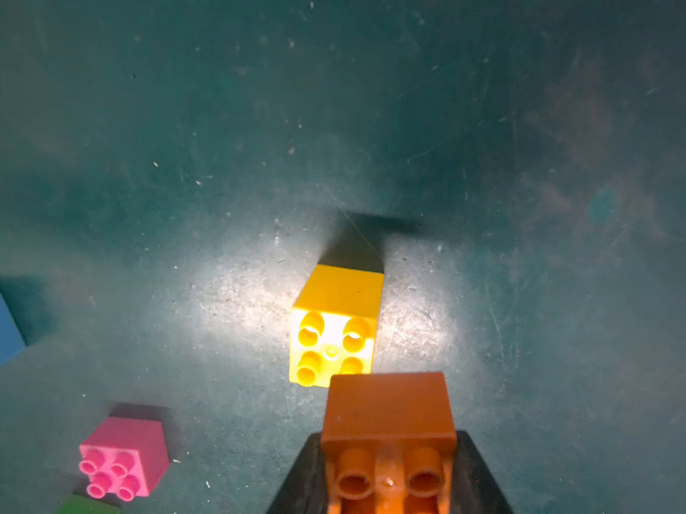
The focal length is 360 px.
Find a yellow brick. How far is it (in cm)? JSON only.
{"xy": [334, 316], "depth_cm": 13.1}
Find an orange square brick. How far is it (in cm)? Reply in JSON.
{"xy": [387, 431], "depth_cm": 8.2}
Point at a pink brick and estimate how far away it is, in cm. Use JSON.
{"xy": [125, 458], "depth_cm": 18.9}
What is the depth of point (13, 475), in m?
0.23
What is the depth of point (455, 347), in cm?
17.8
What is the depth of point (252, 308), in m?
0.18
